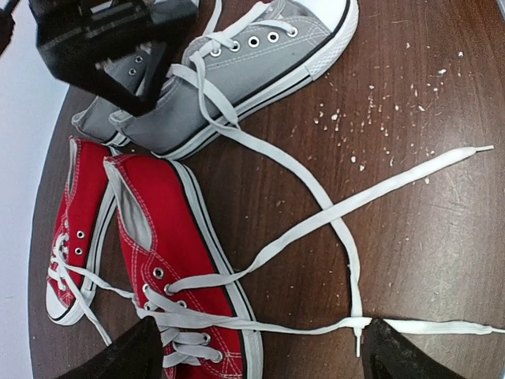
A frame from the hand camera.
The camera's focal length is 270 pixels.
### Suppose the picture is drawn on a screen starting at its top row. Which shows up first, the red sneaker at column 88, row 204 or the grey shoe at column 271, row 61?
the grey shoe

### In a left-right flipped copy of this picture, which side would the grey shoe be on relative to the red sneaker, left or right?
left

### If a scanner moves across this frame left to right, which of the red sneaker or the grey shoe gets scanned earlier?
the red sneaker

